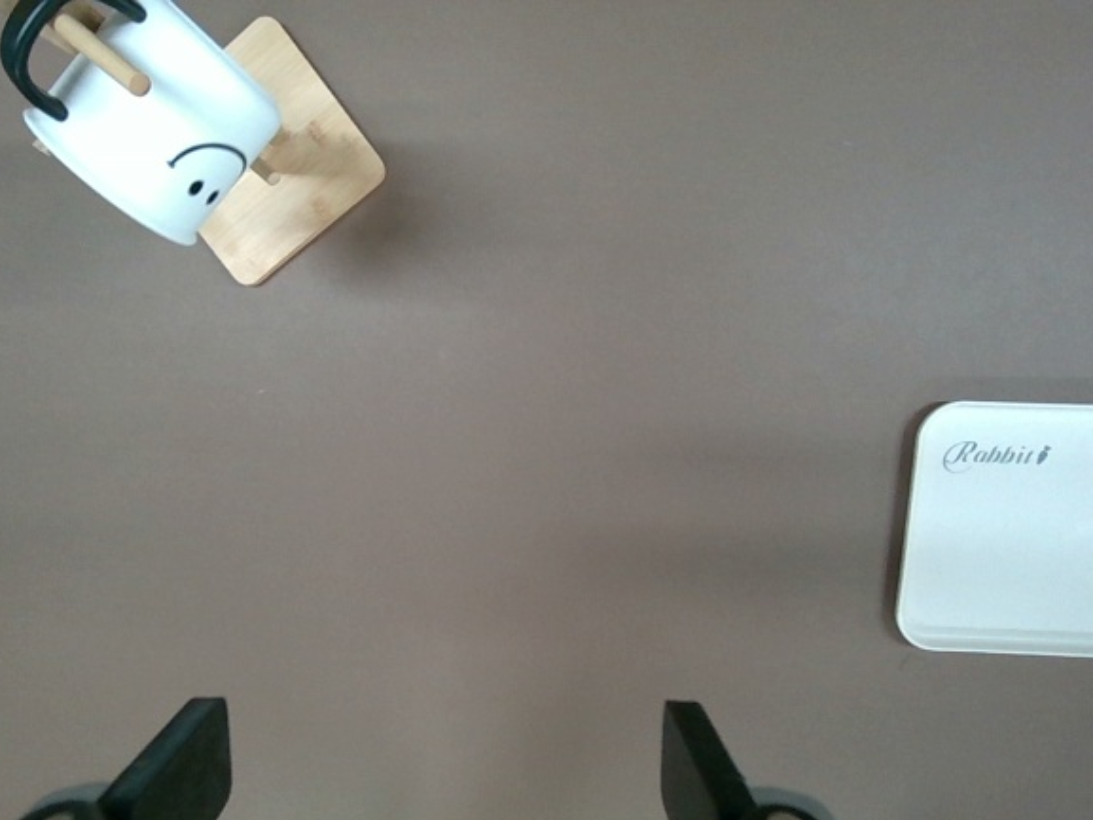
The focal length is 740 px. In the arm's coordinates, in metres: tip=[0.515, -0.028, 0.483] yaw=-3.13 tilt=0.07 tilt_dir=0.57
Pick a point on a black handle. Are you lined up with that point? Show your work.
Black handle: at (14, 55)
Where the gripper would land: (513, 463)
Error right in the image ≈ -0.203 m
Error up in the image ≈ 0.223 m
Image right, in the arm's axes = (cos(yaw), sin(yaw)) = (cos(-3.13), sin(-3.13)) = (-1.000, -0.012)
Image up, in the arm's axes = (-sin(yaw), cos(yaw)) = (0.012, -1.000)
Move = error right · image right + error up · image up = -0.203 · (-1.000, -0.012) + 0.223 · (0.012, -1.000) = (0.206, -0.221) m
New position = tip + move = (0.515, -0.028) + (0.206, -0.221) = (0.721, -0.249) m
Distance to move = √(0.206² + (-0.221)²) = 0.302 m
Lined up (within 0.02 m)? 0.302 ≥ 0.02, so no
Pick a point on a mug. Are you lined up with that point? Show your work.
Mug: at (160, 152)
Where the gripper would land: (513, 463)
Error right in the image ≈ -0.154 m
Error up in the image ≈ 0.188 m
Image right, in the arm's axes = (cos(yaw), sin(yaw)) = (cos(-3.13), sin(-3.13)) = (-1.000, -0.012)
Image up, in the arm's axes = (-sin(yaw), cos(yaw)) = (0.012, -1.000)
Move = error right · image right + error up · image up = -0.154 · (-1.000, -0.012) + 0.188 · (0.012, -1.000) = (0.156, -0.186) m
New position = tip + move = (0.515, -0.028) + (0.156, -0.186) = (0.671, -0.214) m
Distance to move = √(0.156² + (-0.186)²) = 0.243 m
Lined up (within 0.02 m)? 0.243 ≥ 0.02, so no
